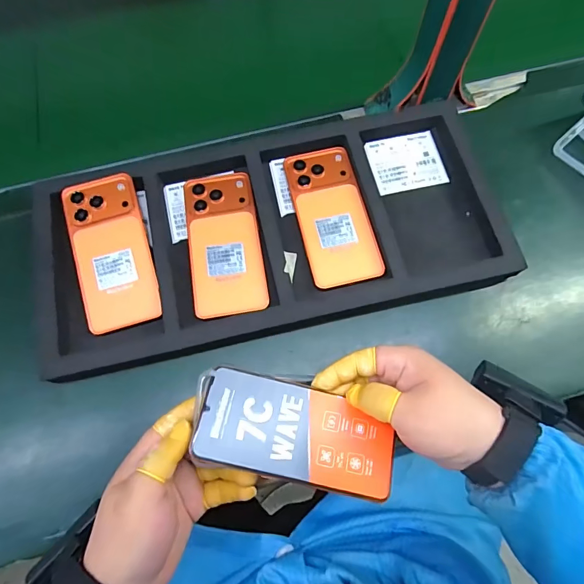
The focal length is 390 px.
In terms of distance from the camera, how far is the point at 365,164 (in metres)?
0.457

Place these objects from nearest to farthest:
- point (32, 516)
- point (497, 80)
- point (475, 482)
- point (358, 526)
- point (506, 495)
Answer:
point (506, 495), point (475, 482), point (32, 516), point (358, 526), point (497, 80)

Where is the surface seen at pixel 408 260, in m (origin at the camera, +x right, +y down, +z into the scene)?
(0.121, -0.032, 0.408)

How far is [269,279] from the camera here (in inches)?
16.09

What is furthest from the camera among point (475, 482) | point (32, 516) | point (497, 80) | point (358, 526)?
point (497, 80)

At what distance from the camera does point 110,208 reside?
42.2 centimetres

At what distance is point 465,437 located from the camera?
28.7 cm

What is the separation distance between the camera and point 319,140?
18.02 inches

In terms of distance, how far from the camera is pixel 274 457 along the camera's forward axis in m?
0.310

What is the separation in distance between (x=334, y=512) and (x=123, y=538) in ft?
0.837

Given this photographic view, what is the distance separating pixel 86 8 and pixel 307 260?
1.118 m

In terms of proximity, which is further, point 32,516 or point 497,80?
point 497,80

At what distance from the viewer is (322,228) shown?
42.6 centimetres

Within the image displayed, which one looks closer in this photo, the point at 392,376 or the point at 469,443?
the point at 469,443

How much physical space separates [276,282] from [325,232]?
7.9 cm

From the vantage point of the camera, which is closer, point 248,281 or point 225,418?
point 225,418

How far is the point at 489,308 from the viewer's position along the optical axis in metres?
0.426

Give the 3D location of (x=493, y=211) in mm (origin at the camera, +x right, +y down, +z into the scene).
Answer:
(215, -86, 420)

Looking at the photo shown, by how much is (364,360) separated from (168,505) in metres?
0.187

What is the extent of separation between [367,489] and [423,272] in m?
0.212

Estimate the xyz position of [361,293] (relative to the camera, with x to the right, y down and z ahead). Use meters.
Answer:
(0.070, 0.001, 0.402)

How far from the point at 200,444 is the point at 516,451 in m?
0.232

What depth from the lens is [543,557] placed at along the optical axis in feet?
0.933
